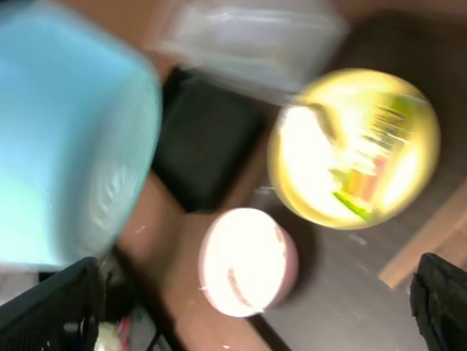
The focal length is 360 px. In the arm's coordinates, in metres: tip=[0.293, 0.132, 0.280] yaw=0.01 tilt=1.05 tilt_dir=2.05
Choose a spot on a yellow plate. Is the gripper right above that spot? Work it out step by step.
Yellow plate: pixel (346, 92)
Where the gripper would land: (462, 318)
Gap right in the image: about -0.069 m
Gap up in the image: about 0.256 m
Image right, in the arm's axes = (cos(yaw), sin(yaw)) = (cos(0.01), sin(0.01)) = (1.000, 0.010)
Image up, in the arm's axes = (-sin(yaw), cos(yaw)) = (-0.010, 1.000)
Move = gap right * image right + gap up * image up = -0.069 * (1.000, 0.010) + 0.256 * (-0.010, 1.000) = (-0.072, 0.255) m
New position = tip + move = (0.293, 0.132) + (-0.072, 0.255) = (0.221, 0.387) m
Length of the move = sqrt((-0.072)^2 + 0.255^2) = 0.265 m
Lined up (within 0.02 m)? 0.265 >= 0.02, so no
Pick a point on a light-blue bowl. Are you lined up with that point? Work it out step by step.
Light-blue bowl: pixel (38, 142)
Where the gripper would land: (462, 318)
Gap right in the image: about -0.050 m
Gap up in the image: about 0.041 m
Image right, in the arm's axes = (cos(yaw), sin(yaw)) = (cos(0.01), sin(0.01)) = (1.000, 0.010)
Image up, in the arm's axes = (-sin(yaw), cos(yaw)) = (-0.010, 1.000)
Move = gap right * image right + gap up * image up = -0.050 * (1.000, 0.010) + 0.041 * (-0.010, 1.000) = (-0.050, 0.041) m
New position = tip + move = (0.293, 0.132) + (-0.050, 0.041) = (0.243, 0.173) m
Length of the move = sqrt((-0.050)^2 + 0.041^2) = 0.065 m
Lined up (within 0.02 m)? 0.065 >= 0.02, so no
